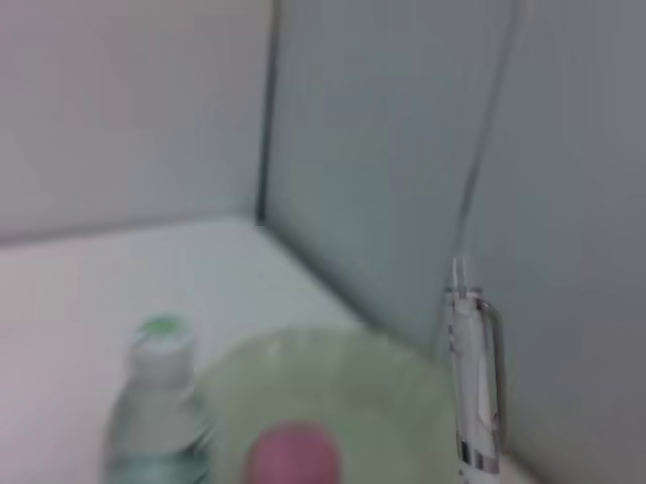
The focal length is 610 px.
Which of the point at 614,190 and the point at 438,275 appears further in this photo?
the point at 438,275

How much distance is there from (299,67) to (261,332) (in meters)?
0.33

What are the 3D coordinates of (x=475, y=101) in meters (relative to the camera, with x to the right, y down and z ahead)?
(0.119, -0.116, 0.500)

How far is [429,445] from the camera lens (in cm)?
47.2

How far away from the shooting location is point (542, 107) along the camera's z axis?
1.462 ft

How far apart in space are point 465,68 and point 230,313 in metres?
0.33

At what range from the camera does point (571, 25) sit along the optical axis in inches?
16.45

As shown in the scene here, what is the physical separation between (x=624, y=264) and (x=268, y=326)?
0.34 metres

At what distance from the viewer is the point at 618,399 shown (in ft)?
1.38

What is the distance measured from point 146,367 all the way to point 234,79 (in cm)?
54.7

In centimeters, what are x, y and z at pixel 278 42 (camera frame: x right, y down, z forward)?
(-6.6, -25.4, 77.7)

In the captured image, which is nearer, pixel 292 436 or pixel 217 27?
pixel 292 436

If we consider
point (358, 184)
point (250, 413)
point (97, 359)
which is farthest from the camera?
point (358, 184)

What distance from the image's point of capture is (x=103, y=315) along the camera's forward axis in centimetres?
61.0

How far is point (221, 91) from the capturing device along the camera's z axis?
0.77 metres

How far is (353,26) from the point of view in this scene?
0.63 meters

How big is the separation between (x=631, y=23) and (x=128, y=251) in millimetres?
565

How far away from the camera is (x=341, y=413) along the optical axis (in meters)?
0.51

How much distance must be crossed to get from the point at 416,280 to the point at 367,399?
5.13 inches

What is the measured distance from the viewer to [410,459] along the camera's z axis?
47.6 cm

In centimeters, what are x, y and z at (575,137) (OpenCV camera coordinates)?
(16.9, -7.3, 42.4)

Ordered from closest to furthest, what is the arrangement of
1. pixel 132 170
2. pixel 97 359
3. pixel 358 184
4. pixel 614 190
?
1. pixel 614 190
2. pixel 97 359
3. pixel 358 184
4. pixel 132 170

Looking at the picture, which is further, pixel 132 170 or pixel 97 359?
pixel 132 170
